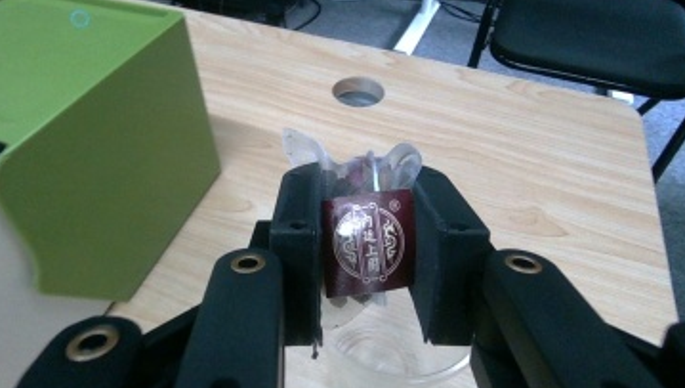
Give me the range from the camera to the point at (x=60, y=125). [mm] About 167 mm from the camera.
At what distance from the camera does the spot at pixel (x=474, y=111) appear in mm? 385 mm or so.
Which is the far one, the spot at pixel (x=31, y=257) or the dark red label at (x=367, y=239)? Looks like the spot at pixel (x=31, y=257).
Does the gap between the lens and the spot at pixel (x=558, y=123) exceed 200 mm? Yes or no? yes
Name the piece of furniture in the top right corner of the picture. A black chair
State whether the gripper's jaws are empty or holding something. The jaws are closed around a small wrapped item.
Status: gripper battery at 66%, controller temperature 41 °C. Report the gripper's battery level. The gripper battery is at 66%.
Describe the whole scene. A black two-jaw gripper holds a small, clear-wrapped package with a dark red label above a light wood-grain table. A green box-like object stands on the left, and a clear round container sits below the package. A dark chair and a grey floor are visible beyond the table.
